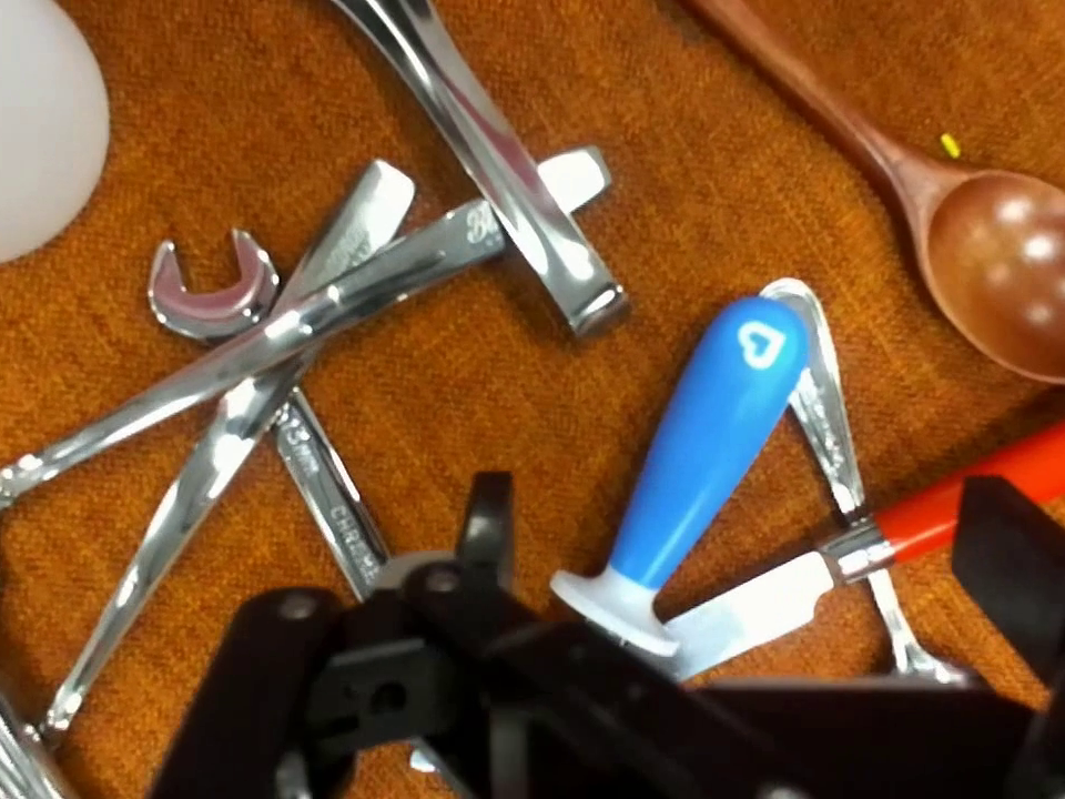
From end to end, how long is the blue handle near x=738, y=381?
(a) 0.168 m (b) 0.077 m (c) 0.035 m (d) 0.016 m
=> b
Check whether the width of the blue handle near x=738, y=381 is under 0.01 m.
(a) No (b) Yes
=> a
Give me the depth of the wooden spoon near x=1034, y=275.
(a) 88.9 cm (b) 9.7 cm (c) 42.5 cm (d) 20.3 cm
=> d
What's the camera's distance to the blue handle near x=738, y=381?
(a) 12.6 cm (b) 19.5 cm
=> b
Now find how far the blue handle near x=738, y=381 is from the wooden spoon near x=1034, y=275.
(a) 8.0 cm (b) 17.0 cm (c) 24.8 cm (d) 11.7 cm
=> a
